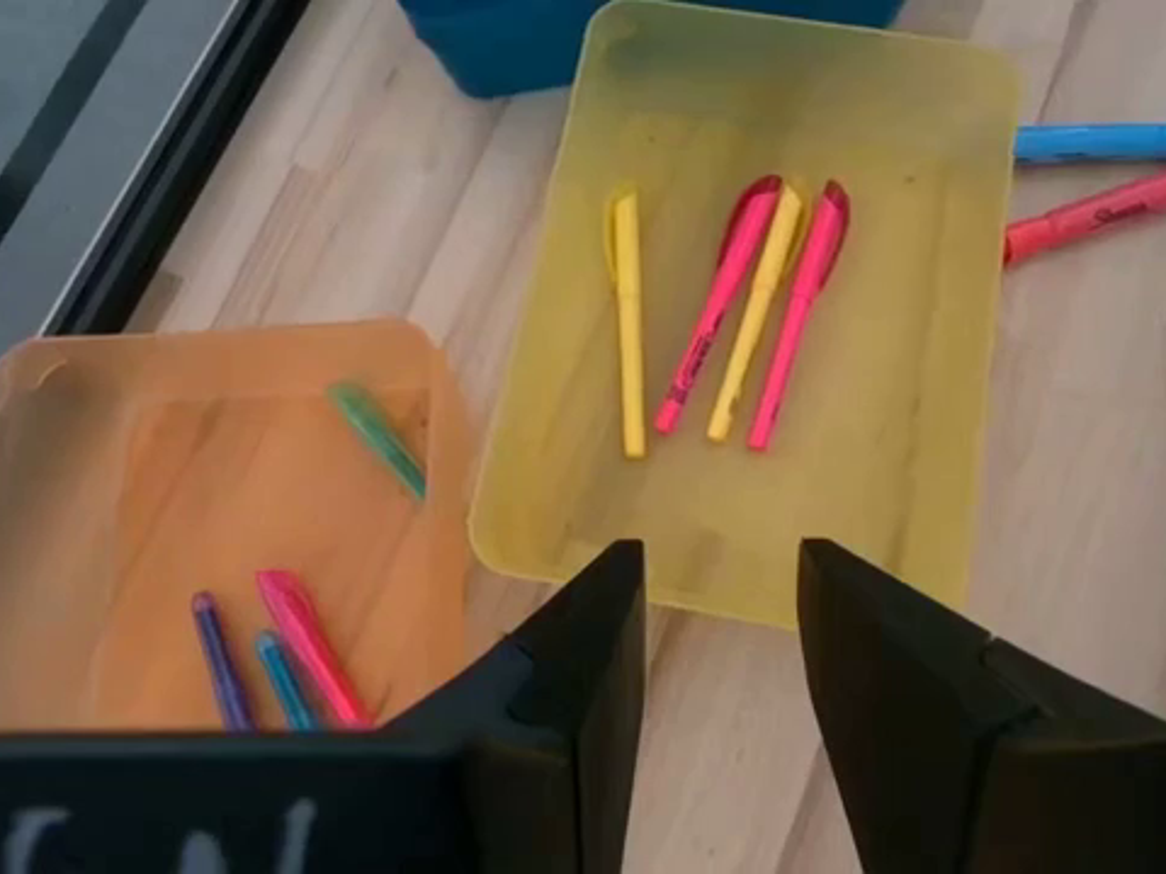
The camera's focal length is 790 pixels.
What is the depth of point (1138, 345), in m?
0.368
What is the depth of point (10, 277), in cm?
136.2
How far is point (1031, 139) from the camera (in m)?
0.377
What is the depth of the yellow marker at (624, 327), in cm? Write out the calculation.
Actual size ~ 13.4 cm
Opposite edges: (621, 190), (628, 457)
Size in the image = sqrt((628 - 621)**2 + (457 - 190)**2) = 267 px
Distance = focal length * actual size / size in the image = 790 * 13.4 / 267 = 39.6 cm
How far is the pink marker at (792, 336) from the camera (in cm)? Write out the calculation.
Actual size ~ 13.5 cm
Opposite edges: (755, 449), (842, 188)
Size in the image = sqrt((842 - 755)**2 + (449 - 188)**2) = 275 px
Distance = focal length * actual size / size in the image = 790 * 13.5 / 275 = 38.8 cm
